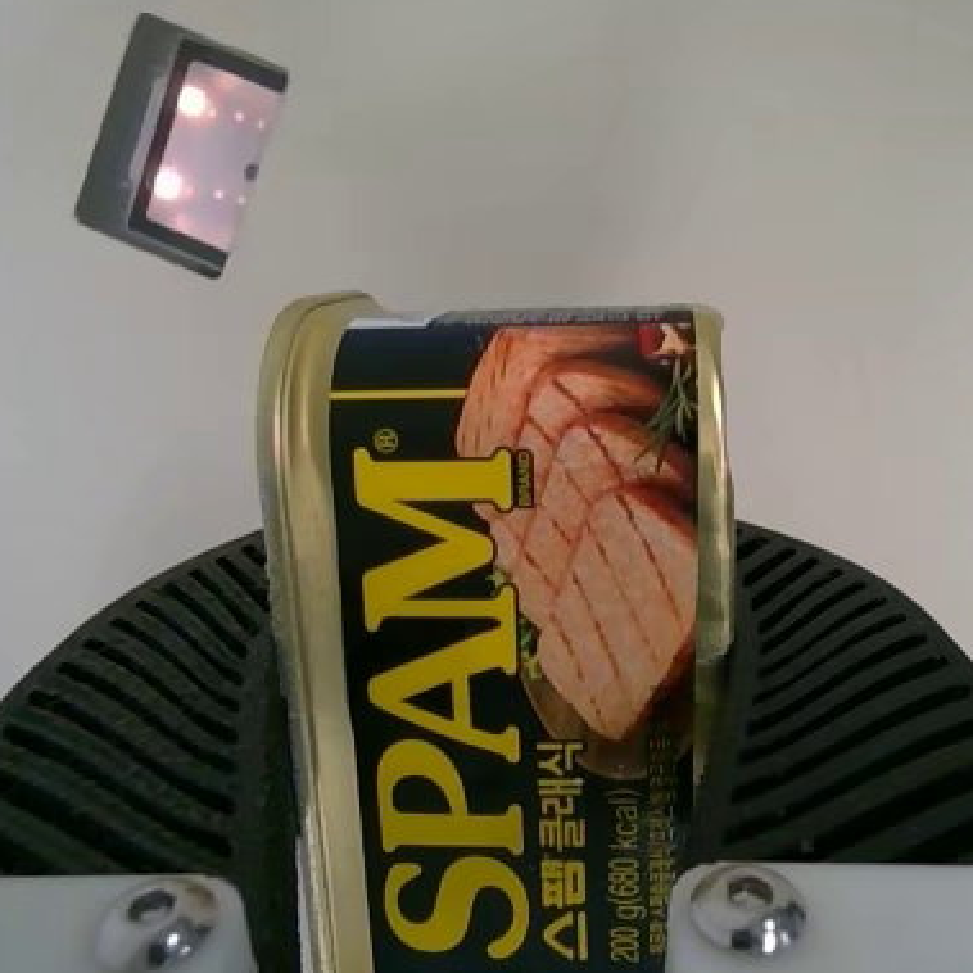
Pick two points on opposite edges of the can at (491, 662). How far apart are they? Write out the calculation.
Physical span ≈ 4.7 cm
Opposite edges: (283, 675), (728, 648)
Span in the image = sqrt((728 - 283)^2 + (675 - 648)^2) = 446 px
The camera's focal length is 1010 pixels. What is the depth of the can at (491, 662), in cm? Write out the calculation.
Depth = focal length * physical span / span in the image = 1010 * 4.7 / 446 = 10.6 cm
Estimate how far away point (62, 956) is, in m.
0.063
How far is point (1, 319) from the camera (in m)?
0.302
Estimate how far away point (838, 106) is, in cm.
24.7
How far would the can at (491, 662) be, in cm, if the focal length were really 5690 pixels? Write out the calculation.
Depth = focal length * physical span / span in the image = 5690 * 4.7 / 446 = 60.0 cm
